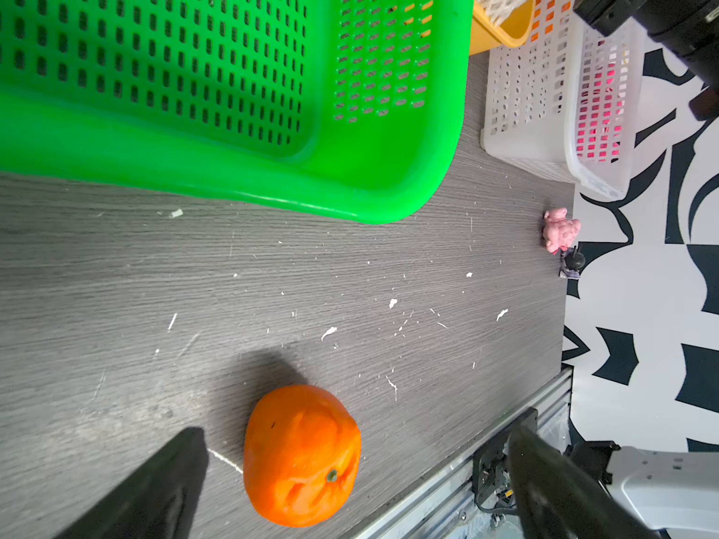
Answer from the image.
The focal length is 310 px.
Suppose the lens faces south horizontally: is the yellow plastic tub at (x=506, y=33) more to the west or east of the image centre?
west
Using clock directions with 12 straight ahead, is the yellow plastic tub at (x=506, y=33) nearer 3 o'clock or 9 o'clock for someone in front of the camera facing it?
9 o'clock
